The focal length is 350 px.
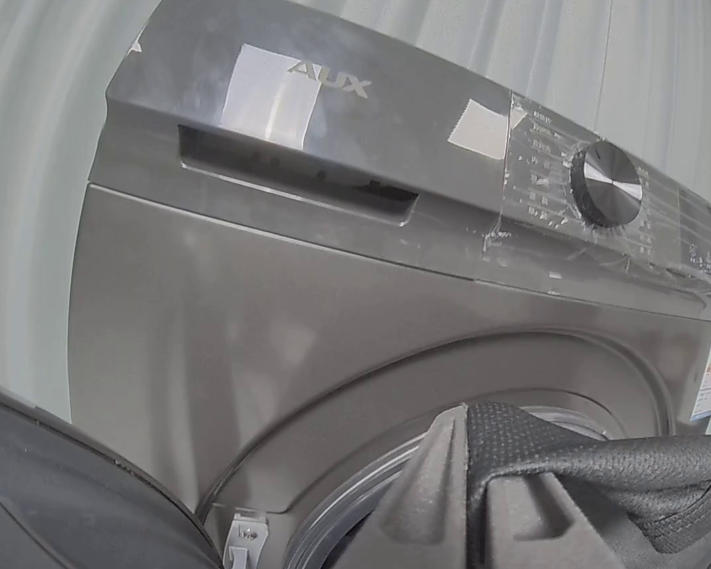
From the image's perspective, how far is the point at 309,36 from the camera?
0.16 metres

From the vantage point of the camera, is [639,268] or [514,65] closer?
[639,268]

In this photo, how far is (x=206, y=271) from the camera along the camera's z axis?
175 millimetres

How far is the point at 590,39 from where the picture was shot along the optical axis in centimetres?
70.1

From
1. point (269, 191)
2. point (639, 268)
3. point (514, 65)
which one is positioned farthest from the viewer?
point (514, 65)

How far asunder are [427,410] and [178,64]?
23.5 centimetres

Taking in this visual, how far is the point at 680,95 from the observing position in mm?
763

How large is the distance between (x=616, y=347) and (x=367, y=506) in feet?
0.71

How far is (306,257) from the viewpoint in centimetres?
17.8

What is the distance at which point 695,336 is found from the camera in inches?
9.15

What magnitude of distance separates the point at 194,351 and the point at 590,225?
0.24m

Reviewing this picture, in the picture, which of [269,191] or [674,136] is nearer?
[269,191]

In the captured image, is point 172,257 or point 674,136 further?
point 674,136

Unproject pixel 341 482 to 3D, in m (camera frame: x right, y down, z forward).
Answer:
(-0.015, 0.125, 0.215)

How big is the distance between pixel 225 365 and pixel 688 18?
1.90 metres

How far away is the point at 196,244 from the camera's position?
172 millimetres

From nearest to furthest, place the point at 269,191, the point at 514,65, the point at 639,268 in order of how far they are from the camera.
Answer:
the point at 269,191, the point at 639,268, the point at 514,65

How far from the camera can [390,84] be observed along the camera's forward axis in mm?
165

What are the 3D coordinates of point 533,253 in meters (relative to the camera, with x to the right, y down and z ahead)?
(0.106, -0.017, 0.189)

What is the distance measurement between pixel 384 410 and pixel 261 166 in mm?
153

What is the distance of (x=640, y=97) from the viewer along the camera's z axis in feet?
2.45

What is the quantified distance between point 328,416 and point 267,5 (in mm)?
230

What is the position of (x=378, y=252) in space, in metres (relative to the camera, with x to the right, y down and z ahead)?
(0.011, -0.016, 0.181)
